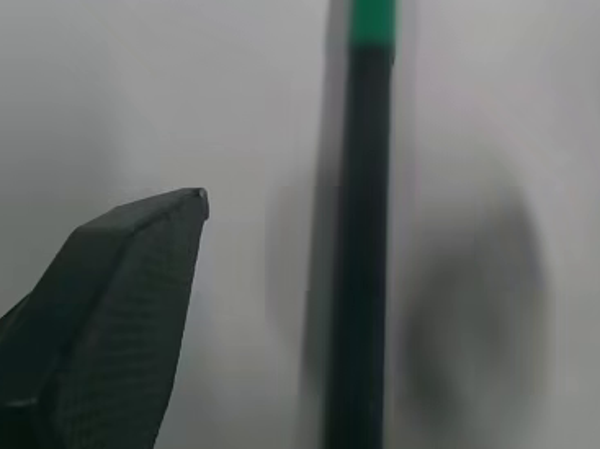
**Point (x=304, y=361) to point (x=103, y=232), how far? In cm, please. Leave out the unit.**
4.5

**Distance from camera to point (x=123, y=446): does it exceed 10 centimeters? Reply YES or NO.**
NO.

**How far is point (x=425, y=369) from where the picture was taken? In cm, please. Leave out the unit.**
10.8

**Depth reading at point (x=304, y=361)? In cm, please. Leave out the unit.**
10.8

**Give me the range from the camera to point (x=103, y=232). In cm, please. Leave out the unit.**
7.6

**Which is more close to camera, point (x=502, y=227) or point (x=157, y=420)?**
point (x=157, y=420)

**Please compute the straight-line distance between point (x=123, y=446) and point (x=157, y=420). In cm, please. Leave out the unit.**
1.0

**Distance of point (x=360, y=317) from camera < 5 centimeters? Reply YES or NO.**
NO.

